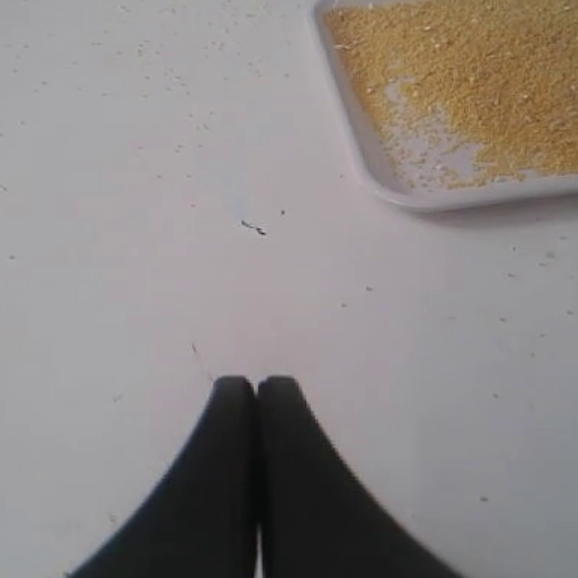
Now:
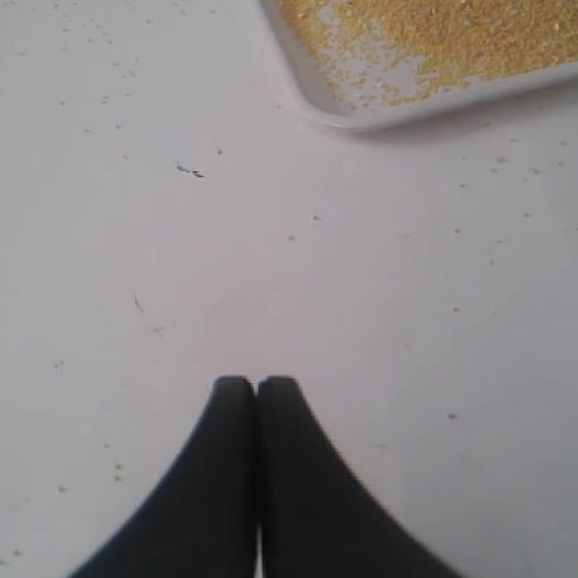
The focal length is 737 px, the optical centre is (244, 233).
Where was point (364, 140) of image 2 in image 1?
[420, 219]
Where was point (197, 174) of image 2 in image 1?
[260, 232]
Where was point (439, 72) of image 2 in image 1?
[496, 163]
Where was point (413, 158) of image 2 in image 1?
[465, 242]
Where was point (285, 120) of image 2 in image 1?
[346, 190]
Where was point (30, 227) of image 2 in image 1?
[100, 262]
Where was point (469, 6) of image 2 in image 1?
[531, 102]
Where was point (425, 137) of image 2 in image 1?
[478, 223]
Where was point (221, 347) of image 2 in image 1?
hidden
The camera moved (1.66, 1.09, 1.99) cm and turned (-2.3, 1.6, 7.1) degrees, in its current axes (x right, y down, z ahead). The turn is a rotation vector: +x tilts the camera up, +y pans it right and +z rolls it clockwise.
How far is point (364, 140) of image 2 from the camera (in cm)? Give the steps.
In image 1: (420, 219)
Lens distortion: small
Corrected for the turn = (420, 219) rotated by (2.3, -1.6, -7.1) degrees = (394, 169)
Parallax in x = 394 − 364 = 30 px
Pixels from centre = 394 − 244 = 150 px
Depth = (focal length × move right − pixels from centre × move ahead) / parallax = (737 × 1.66 − 150 × 1.99) / 30 = (1223.42 − 298.5) / 30 = 924.92 / 30 = 30.8 cm
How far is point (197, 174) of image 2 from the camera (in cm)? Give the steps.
In image 1: (260, 232)
Lens distortion: small
Corrected for the turn = (260, 232) rotated by (2.3, -1.6, -7.1) degrees = (237, 202)
Parallax in x = 237 − 197 = 40 px
Pixels from centre = 237 − 244 = -7 px
Depth = (focal length × move right − pixels from centre × move ahead) / parallax = (737 × 1.66 − (-7) × 1.99) / 40 = (1223.42 − (-13.93)) / 40 = 1237.35 / 40 = 30.9 cm
